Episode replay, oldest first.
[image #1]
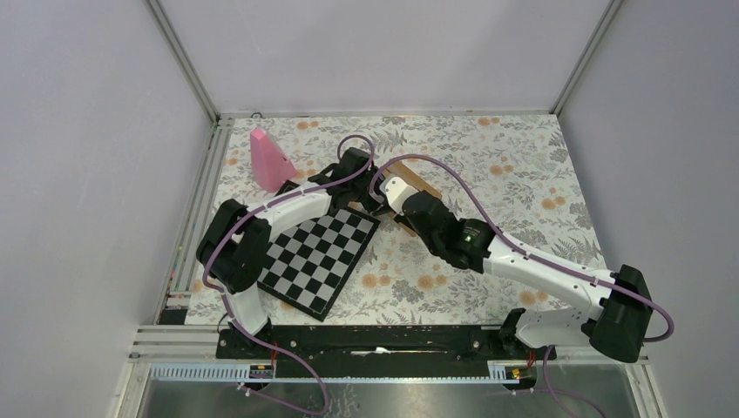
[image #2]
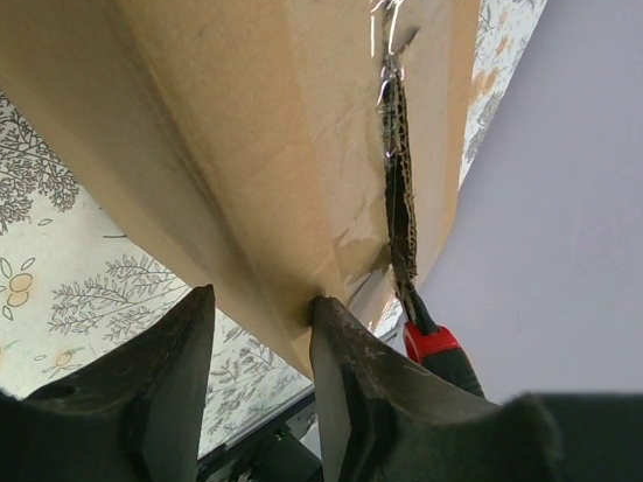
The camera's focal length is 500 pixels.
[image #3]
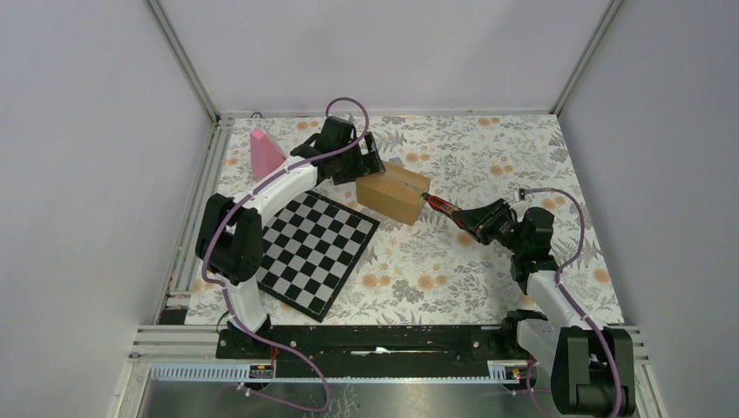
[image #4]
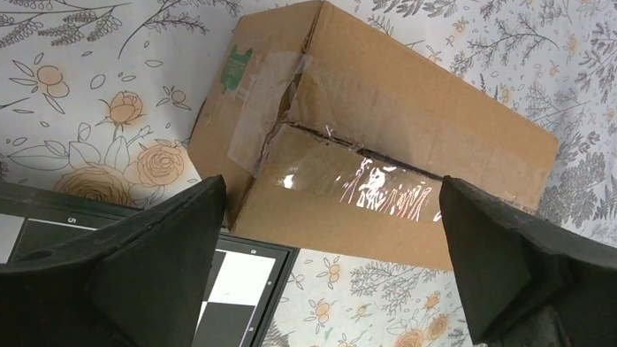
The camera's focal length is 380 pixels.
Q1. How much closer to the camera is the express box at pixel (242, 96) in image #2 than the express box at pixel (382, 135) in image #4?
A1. 74mm

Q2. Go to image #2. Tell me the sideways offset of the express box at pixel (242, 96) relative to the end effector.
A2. 3mm left

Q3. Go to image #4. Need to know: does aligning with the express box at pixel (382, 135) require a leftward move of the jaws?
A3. no

